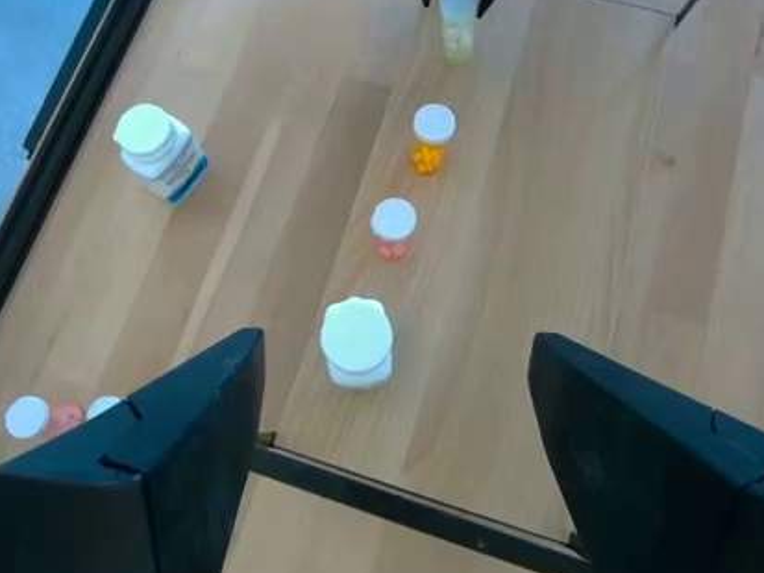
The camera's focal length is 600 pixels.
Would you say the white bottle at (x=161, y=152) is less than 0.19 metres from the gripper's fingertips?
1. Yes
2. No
2
